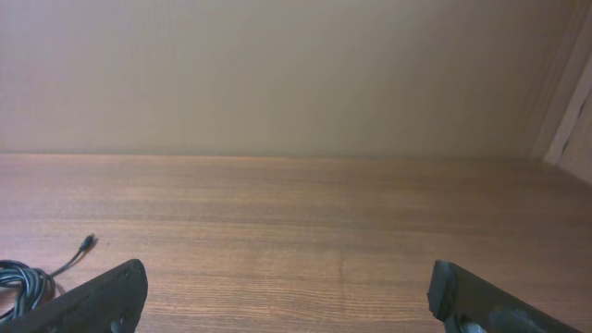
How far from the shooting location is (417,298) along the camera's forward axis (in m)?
0.31

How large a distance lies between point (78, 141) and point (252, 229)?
1.574ft

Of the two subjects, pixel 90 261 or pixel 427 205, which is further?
pixel 427 205

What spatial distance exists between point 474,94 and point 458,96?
0.03 meters

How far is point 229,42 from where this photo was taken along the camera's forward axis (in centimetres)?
53.7

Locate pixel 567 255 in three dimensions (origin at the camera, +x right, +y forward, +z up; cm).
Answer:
(34.0, 36.8, -11.1)

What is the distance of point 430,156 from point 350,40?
0.30 metres

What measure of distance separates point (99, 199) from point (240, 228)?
0.813 ft

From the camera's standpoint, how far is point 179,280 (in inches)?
12.96

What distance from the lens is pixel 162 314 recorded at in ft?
0.95

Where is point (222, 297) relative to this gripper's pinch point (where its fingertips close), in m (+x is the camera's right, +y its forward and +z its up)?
(-0.073, 0.214, -0.101)

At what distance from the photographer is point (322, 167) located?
58.7cm

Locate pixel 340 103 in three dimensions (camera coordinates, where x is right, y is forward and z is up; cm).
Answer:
(9.3, 58.5, 12.2)

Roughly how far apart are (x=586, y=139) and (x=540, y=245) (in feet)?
1.00

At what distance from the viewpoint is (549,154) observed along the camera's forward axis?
61.6cm

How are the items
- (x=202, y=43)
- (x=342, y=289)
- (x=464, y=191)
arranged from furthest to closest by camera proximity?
(x=202, y=43) > (x=464, y=191) > (x=342, y=289)

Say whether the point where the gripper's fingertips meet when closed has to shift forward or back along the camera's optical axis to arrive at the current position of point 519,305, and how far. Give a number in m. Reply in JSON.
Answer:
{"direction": "back", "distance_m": 0.029}

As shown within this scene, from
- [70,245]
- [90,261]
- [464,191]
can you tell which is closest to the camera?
[90,261]

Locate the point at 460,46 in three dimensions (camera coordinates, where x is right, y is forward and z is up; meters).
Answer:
(0.299, 0.532, 0.213)

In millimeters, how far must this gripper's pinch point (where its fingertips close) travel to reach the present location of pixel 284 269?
265

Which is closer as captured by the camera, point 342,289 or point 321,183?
point 342,289

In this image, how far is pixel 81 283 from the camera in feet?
1.06

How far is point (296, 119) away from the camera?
0.60 m

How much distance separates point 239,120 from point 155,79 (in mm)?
174

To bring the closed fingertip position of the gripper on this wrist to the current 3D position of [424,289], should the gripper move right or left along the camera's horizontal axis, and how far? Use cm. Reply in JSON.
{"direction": "right", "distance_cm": 14.1}

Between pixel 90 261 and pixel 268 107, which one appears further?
pixel 268 107

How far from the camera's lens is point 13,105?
1.965ft
